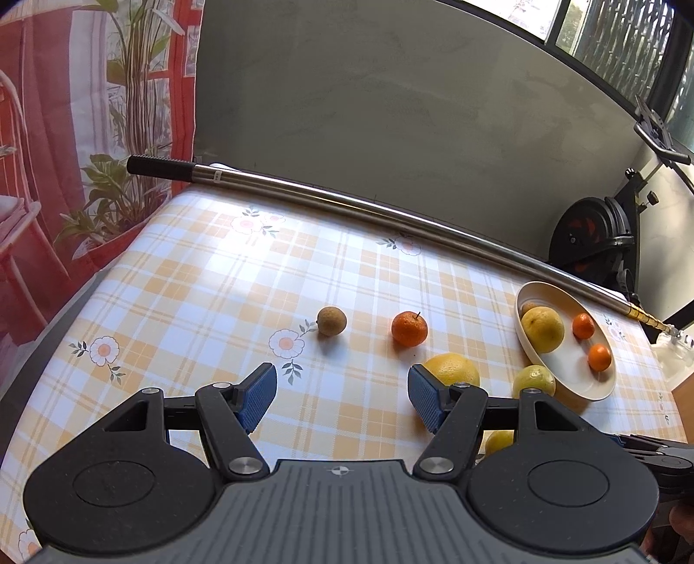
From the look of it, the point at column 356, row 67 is 106.4 centimeters from the camera.
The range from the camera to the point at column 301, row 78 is 111.7 centimeters.
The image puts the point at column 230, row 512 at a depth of 4.5 centimeters.
